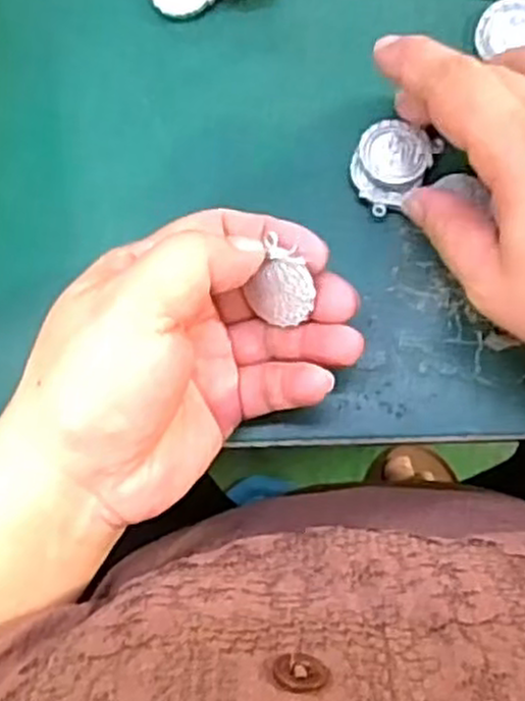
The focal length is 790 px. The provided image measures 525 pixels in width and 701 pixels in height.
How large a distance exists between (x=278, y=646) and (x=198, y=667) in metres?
0.020

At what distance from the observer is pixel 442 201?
282 mm

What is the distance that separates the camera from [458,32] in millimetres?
319

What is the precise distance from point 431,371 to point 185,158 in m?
0.127

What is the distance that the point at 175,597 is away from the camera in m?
0.207

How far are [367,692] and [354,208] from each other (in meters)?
0.191

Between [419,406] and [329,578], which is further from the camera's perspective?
[419,406]

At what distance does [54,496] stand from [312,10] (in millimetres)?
216

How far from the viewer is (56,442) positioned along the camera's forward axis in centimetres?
22.7

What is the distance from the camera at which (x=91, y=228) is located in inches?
12.48

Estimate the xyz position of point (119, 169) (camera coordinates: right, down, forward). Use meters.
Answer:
(-0.056, -0.070, 0.319)

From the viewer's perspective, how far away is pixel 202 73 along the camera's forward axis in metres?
0.322

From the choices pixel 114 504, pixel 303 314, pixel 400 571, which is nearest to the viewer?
pixel 400 571

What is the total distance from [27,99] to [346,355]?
0.554 feet

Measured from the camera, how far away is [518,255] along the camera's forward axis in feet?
0.789

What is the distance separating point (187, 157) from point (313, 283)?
0.294ft

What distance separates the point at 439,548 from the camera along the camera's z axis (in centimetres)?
22.2

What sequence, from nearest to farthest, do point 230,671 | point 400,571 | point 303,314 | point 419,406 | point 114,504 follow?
point 230,671, point 400,571, point 114,504, point 303,314, point 419,406

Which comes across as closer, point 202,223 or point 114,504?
point 114,504

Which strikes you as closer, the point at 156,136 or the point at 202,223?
the point at 202,223

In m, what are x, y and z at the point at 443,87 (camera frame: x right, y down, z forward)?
(0.056, -0.081, 0.249)

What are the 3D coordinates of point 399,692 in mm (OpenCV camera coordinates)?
(30, 76, 168)

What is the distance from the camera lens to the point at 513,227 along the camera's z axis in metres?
0.240
